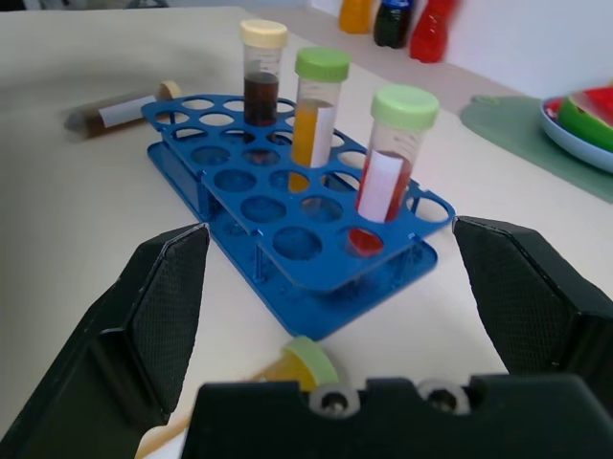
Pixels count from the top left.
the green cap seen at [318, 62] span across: 1.3 inches
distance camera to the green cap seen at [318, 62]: 9.0 inches
